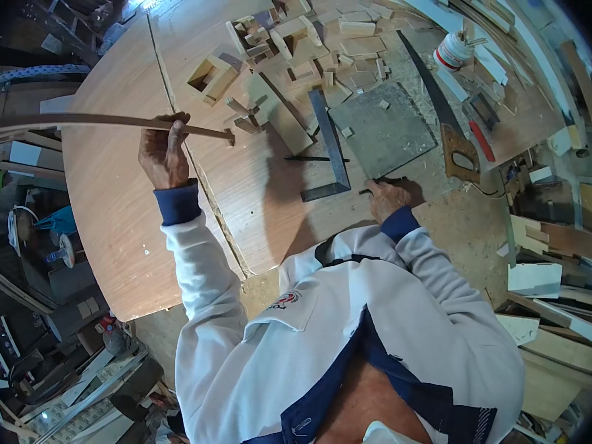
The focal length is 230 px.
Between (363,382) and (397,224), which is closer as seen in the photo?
(363,382)

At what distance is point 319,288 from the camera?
31.9cm

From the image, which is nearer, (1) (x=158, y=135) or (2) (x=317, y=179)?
(1) (x=158, y=135)

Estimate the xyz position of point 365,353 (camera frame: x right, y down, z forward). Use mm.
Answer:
(61, 112, 166)

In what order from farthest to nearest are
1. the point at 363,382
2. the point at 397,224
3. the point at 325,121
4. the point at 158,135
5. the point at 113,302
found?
the point at 113,302 → the point at 325,121 → the point at 397,224 → the point at 158,135 → the point at 363,382

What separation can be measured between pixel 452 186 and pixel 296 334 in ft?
1.688

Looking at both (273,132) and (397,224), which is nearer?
(397,224)

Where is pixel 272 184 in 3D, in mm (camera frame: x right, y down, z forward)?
(-56, -91, 543)

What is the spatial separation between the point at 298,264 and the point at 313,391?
12.01 inches

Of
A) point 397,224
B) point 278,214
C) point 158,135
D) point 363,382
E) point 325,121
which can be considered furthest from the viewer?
point 278,214

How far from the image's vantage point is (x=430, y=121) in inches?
17.92

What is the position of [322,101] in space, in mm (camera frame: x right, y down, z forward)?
(64, -280, 476)

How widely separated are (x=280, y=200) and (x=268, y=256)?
0.148 m

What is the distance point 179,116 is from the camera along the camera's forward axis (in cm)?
29.2

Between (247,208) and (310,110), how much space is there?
284 mm

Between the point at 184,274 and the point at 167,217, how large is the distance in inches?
3.57

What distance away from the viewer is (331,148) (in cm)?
49.9

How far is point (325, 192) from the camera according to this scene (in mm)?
525

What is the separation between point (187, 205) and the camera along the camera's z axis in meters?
0.306

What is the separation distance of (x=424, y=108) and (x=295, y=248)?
489 mm

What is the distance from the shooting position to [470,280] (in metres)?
1.289

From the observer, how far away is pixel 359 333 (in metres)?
0.184

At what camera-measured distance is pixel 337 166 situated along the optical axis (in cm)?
50.6
